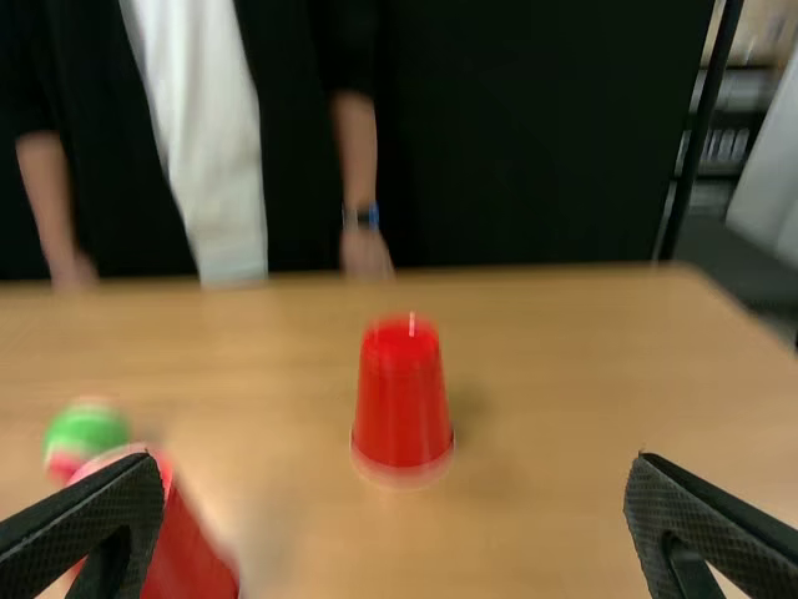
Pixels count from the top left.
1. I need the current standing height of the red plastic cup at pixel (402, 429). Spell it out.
four inches
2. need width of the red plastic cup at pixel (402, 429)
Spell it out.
three inches
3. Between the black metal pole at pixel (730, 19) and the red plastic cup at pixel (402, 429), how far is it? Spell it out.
forty-four inches
